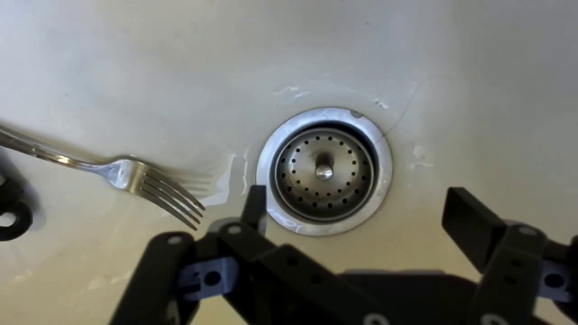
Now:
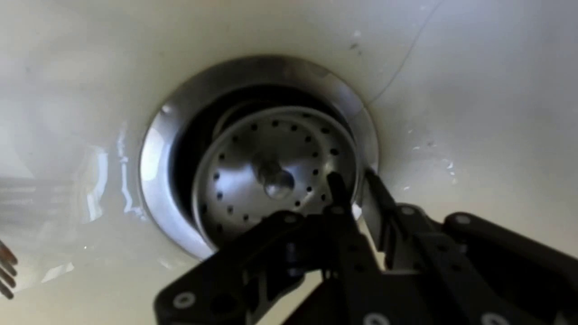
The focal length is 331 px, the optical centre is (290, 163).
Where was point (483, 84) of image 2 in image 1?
[454, 124]
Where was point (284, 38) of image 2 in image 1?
[340, 98]
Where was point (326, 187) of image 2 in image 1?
[359, 182]
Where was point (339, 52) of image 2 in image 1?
[369, 105]
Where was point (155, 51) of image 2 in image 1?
[275, 104]
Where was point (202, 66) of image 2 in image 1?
[297, 112]
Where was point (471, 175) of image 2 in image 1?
[451, 179]
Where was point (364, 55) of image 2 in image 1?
[383, 107]
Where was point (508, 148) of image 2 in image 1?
[474, 163]
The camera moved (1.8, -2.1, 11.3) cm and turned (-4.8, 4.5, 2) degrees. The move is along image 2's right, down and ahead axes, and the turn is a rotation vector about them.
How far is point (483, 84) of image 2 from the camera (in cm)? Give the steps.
Same point in image 1: (454, 124)
Lens distortion: small
Without the rotation = (454, 124) rotated by (4.8, -4.5, -2) degrees = (423, 92)
Disparity in x = 423 - 483 = -60 px
Pixels from centre = 423 - 290 = 133 px
Depth = (focal length * move right - pixels from centre * move ahead) / disparity = (331 * 1.8 - 133 * 11.3) / (-60) = (595.8 - 1502.9) / (-60) = -907.1 / (-60) = 15.1 cm
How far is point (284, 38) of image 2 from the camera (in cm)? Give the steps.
Same point in image 1: (340, 98)
Lens distortion: small
Without the rotation = (340, 98) rotated by (4.8, -4.5, -2) degrees = (312, 68)
Disparity in y = 68 - 38 = 30 px
Pixels from centre = 68 - 163 = -95 px
Depth = (focal length * move down - pixels from centre * move ahead) / disparity = (331 * (-2.1) - (-95) * 11.3) / 30 = (-695.1 - (-1073.5)) / 30 = 378.4 / 30 = 12.6 cm
